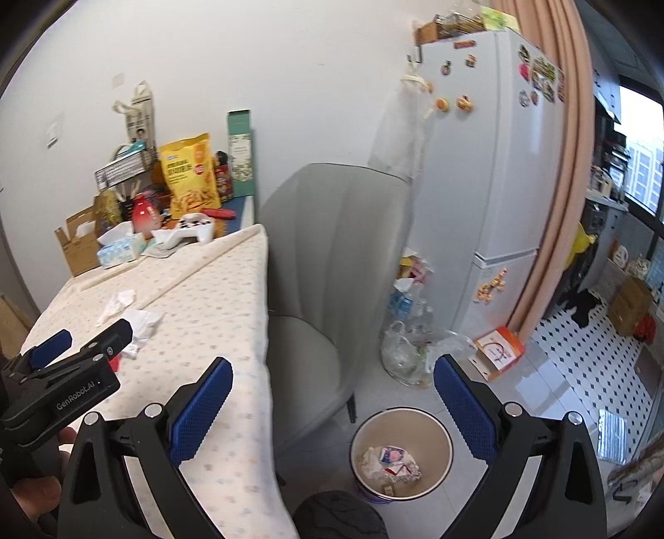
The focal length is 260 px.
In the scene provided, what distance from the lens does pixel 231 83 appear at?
0.72 m

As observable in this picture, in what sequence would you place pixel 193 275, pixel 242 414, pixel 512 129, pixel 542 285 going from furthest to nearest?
pixel 542 285, pixel 512 129, pixel 193 275, pixel 242 414

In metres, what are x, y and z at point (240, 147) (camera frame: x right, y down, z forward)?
(-0.348, -0.525, 0.830)

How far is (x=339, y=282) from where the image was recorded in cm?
63.5

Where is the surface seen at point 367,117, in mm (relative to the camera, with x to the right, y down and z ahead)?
(154, -730, 935)

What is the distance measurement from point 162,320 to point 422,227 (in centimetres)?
110.3

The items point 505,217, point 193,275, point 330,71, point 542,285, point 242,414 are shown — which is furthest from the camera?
point 542,285

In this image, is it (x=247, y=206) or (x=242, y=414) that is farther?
(x=247, y=206)

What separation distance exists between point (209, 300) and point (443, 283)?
0.97m

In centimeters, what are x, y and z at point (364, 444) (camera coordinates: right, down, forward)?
(9.3, 44.9, 61.0)

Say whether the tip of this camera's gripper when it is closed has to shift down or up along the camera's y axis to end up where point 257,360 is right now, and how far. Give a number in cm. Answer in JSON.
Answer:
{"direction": "down", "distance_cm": 6.6}

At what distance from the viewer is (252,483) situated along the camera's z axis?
0.19 metres

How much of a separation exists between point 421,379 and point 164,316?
1.00 meters

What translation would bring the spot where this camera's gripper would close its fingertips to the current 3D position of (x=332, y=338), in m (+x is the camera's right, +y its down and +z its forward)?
(0.001, 0.118, 0.586)

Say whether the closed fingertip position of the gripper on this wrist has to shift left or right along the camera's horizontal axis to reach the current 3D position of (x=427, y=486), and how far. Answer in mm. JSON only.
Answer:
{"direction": "right", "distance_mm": 227}

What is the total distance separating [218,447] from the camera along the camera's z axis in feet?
0.70

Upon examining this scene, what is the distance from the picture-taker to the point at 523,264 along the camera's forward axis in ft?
3.00

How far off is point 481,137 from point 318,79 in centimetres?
67.5

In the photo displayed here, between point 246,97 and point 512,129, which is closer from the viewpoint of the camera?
point 512,129

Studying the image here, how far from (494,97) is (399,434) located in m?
1.08

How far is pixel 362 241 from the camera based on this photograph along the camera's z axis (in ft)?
1.79

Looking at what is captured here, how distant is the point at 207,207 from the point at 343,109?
68.6 cm

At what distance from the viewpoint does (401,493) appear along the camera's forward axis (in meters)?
0.54

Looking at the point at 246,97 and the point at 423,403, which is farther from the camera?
the point at 423,403

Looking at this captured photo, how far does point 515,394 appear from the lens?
3.043 feet

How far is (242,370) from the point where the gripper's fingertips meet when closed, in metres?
0.22

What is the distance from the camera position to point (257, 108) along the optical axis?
2.668 feet
